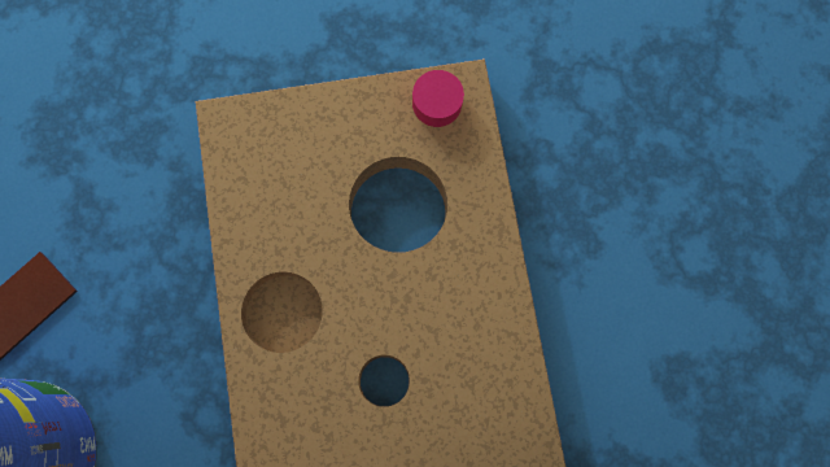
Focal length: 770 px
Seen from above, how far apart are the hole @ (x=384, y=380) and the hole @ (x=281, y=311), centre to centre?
61 millimeters.
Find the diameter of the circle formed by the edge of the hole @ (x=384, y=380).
25 millimeters.
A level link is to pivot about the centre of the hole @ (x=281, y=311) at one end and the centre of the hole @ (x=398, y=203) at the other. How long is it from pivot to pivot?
80 millimeters.
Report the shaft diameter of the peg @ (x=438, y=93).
26 millimeters.
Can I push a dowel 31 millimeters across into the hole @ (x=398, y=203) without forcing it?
Yes.
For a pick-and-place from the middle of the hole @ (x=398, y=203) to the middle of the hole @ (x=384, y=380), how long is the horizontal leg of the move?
90 millimeters.
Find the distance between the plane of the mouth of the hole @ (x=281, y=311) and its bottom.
13 millimeters.
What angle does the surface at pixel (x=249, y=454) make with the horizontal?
0°.
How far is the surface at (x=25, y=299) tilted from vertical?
90°.
